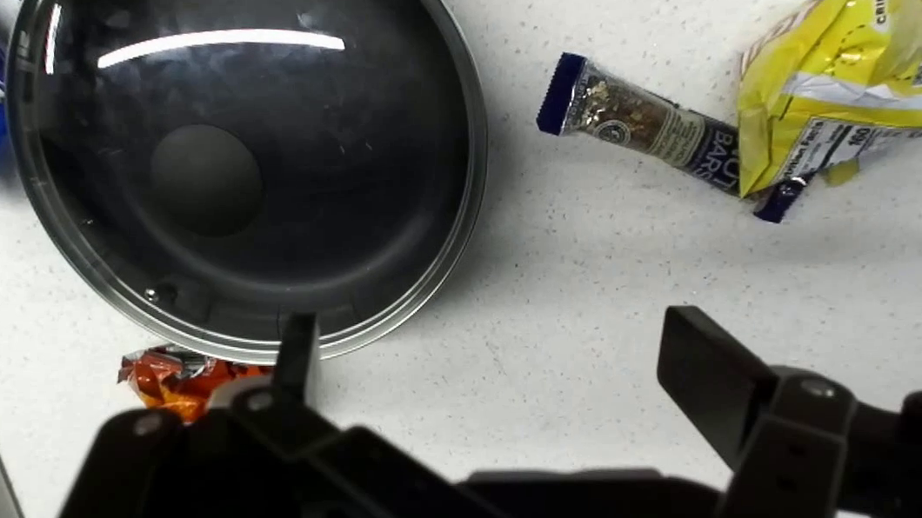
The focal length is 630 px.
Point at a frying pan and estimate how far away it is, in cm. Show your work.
Position in the image: (247, 106)
Opposite edges: (17, 160), (485, 160)
Span in pixels = 485 - 17 = 468 px
Physical span ≈ 27.6 cm
Depth = focal length × physical span / span in pixels = 630 × 27.6 / 468 = 37.2 cm
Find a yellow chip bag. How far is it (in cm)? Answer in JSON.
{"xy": [831, 82], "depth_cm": 29.0}
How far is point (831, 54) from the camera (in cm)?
28.5
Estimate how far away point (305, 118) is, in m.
0.39
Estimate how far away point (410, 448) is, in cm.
51.1
